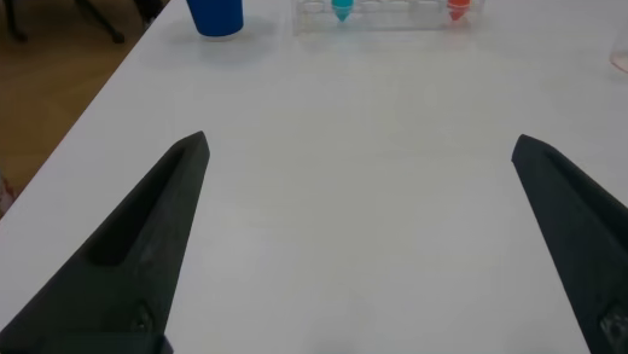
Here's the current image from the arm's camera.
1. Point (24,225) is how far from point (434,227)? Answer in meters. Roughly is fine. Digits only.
0.30
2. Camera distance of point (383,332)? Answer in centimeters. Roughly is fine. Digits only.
23
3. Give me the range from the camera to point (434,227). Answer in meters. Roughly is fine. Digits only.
0.28
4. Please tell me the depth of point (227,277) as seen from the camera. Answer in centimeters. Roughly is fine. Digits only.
26
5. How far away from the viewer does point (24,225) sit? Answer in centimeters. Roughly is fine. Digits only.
30
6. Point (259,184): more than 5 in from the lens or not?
Yes
